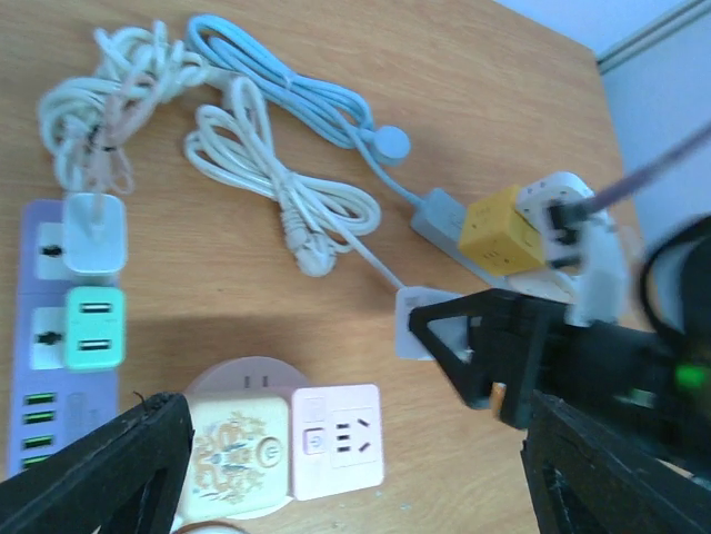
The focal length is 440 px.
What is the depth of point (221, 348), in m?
0.31
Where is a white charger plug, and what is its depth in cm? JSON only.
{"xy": [94, 255], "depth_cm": 22.0}
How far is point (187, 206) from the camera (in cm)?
32.4
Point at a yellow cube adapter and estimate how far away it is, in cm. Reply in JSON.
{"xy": [497, 238], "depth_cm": 38.8}
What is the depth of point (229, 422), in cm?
21.9
